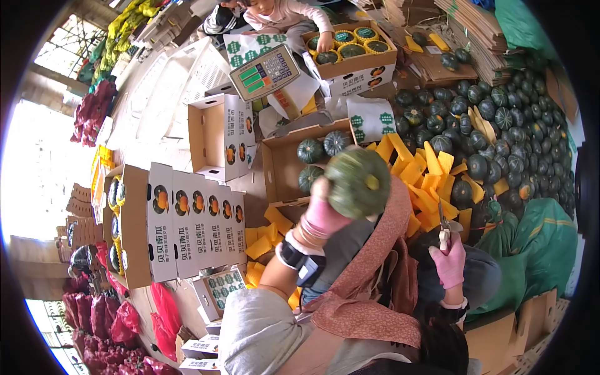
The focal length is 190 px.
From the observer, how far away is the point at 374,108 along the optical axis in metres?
0.709

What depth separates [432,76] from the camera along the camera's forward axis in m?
0.565

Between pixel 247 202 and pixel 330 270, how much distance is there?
60.6 centimetres

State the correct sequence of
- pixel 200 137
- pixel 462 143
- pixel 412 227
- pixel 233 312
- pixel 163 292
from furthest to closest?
pixel 163 292
pixel 200 137
pixel 462 143
pixel 412 227
pixel 233 312

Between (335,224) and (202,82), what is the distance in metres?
0.990

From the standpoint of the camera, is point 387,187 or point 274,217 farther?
point 274,217

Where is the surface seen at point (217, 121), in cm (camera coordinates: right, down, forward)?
(-37.2, -32.6, 81.1)

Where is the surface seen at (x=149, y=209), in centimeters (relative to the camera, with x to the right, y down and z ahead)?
(-40.5, 5.3, 41.4)

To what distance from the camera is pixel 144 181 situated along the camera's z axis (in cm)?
41.8

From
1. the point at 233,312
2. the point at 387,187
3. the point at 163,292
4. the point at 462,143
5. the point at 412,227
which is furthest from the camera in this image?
the point at 163,292

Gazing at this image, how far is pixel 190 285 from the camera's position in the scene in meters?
0.938

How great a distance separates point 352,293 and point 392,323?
0.204 m

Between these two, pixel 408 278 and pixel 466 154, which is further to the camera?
pixel 466 154

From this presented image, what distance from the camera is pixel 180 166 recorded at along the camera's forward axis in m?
1.111

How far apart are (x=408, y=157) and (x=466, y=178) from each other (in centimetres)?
29.8

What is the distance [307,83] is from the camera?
0.855 m

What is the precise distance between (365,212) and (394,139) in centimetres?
53.2

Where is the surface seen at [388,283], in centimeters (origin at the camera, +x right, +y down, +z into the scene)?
(24.5, 24.9, 42.2)

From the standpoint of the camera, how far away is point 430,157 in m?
0.571

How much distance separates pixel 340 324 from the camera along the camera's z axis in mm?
209

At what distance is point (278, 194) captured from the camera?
731mm

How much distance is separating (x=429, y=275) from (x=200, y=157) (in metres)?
1.063
